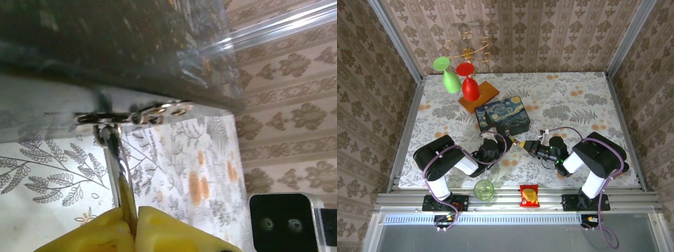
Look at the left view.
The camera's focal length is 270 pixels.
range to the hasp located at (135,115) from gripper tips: 4 cm
